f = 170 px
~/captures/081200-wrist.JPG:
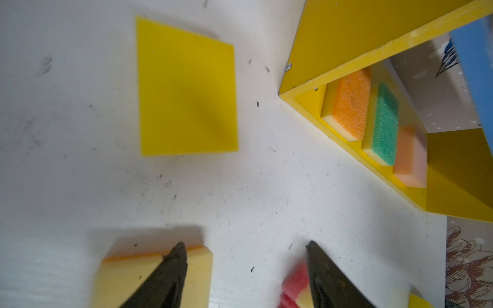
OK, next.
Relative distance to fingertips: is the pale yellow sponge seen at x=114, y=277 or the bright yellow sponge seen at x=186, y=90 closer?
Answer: pale yellow sponge
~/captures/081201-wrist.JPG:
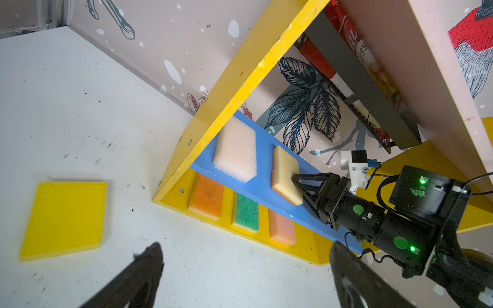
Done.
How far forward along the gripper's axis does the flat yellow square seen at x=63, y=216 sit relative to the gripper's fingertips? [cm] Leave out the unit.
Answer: 10.9
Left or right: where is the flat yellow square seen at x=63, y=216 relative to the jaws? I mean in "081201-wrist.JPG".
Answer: left
